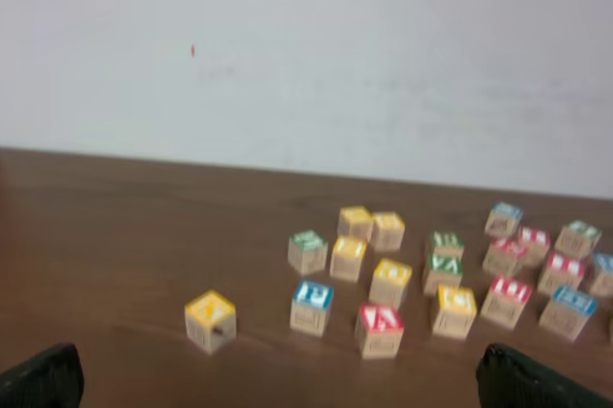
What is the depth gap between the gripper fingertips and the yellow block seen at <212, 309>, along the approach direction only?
7.4 inches
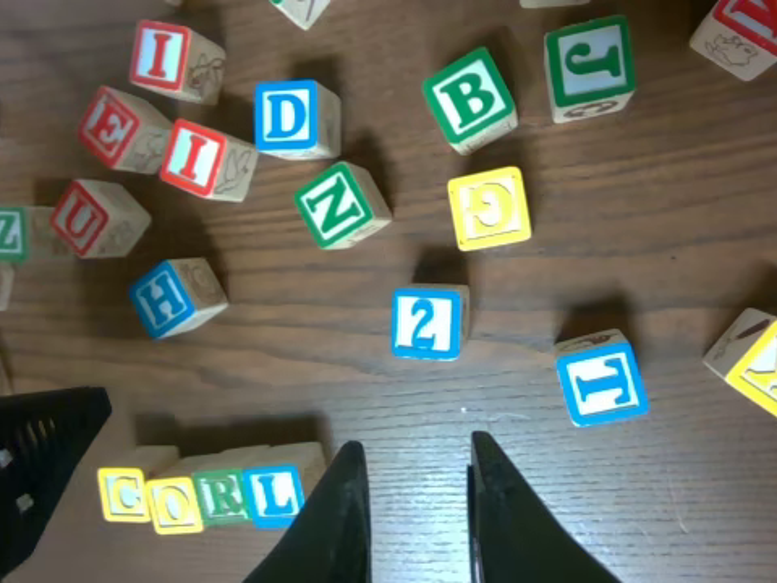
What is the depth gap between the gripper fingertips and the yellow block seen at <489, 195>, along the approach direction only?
5.4 inches
